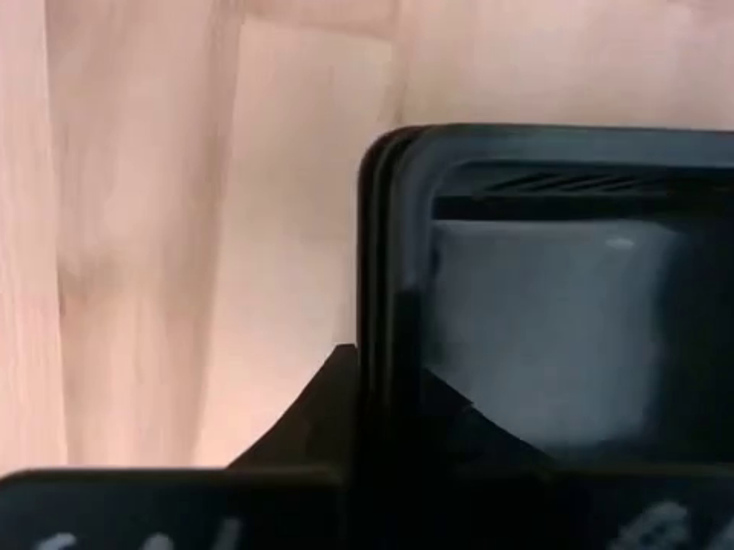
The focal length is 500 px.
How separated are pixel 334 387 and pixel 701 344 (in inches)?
5.27

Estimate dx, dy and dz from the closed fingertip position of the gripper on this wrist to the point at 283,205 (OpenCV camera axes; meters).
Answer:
(-0.025, -0.039, 0.031)

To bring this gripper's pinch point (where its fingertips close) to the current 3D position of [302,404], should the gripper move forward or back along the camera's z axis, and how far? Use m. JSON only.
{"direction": "back", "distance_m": 0.035}

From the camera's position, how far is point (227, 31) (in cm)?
12.5

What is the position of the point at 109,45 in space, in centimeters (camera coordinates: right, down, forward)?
(-6.7, -6.0, 12.4)

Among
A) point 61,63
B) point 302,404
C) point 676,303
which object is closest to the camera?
point 302,404

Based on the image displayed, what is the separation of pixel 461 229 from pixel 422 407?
0.073 m

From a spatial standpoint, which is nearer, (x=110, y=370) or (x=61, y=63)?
(x=61, y=63)

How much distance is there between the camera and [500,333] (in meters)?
0.152

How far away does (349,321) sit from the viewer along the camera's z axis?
15.5cm

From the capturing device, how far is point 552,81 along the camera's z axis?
13.4 centimetres

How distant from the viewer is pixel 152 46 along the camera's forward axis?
12.4 centimetres

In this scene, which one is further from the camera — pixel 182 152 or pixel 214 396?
pixel 214 396

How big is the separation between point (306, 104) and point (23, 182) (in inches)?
3.33

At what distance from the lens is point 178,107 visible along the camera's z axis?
13.0 cm

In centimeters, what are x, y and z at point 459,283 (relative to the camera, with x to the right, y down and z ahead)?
(2.6, 0.2, 14.5)

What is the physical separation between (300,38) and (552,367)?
0.396 feet

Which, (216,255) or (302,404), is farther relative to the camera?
(216,255)

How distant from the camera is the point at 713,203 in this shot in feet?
0.467

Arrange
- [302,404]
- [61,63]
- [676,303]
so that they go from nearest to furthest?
[302,404] < [61,63] < [676,303]

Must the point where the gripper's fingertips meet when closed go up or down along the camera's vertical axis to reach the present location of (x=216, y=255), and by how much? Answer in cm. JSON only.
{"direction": "up", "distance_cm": 2.5}

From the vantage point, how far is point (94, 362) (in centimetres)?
15.4

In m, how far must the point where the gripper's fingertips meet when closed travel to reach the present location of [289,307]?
0.050

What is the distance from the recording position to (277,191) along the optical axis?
13.9cm

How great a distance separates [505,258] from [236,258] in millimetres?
78

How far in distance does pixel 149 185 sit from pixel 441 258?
3.36 inches

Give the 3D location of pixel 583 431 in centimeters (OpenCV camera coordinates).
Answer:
(7.0, 5.1, 16.8)
